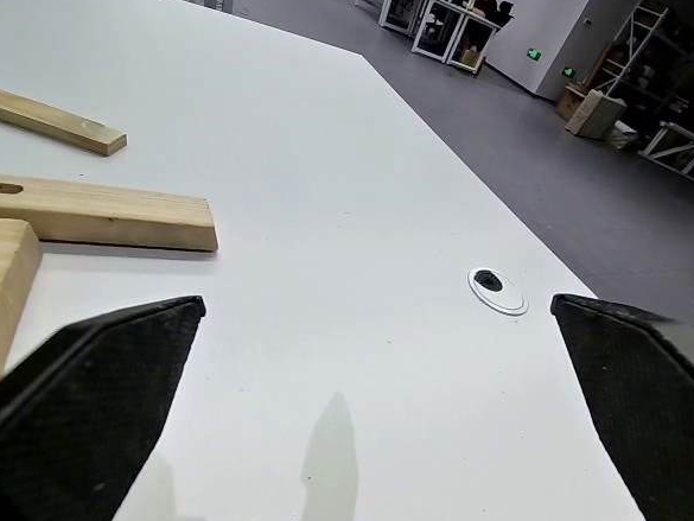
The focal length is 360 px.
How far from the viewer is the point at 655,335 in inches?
2.37

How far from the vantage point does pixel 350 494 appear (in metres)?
0.162

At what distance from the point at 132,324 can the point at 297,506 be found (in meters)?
0.127

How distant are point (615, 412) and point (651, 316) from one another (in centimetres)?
2.1

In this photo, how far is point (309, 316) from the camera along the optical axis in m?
0.238

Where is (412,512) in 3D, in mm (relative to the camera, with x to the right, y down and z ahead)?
(31, 120, 163)

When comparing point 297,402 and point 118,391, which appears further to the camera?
point 297,402

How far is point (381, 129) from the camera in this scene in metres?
0.557

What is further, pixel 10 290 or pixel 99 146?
pixel 99 146

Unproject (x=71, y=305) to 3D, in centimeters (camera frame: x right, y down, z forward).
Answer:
(-14.4, 2.4, 19.7)

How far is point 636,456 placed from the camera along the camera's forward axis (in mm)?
62

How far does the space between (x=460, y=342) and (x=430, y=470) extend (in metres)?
0.102

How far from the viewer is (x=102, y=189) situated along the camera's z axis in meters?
0.243

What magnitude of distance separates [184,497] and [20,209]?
7.09 inches

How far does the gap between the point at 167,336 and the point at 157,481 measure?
105mm

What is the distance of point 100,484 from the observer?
6.1 cm

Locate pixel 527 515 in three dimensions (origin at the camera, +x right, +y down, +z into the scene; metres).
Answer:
(0.094, 0.134, 0.175)

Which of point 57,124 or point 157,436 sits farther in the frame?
point 57,124

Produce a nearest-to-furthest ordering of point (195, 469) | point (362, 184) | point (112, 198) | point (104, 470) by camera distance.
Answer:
point (104, 470)
point (195, 469)
point (112, 198)
point (362, 184)

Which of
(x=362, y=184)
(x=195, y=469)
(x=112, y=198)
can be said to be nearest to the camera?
(x=195, y=469)

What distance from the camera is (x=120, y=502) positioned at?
0.067 metres

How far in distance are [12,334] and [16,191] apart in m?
0.094

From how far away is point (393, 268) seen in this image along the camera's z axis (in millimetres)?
305
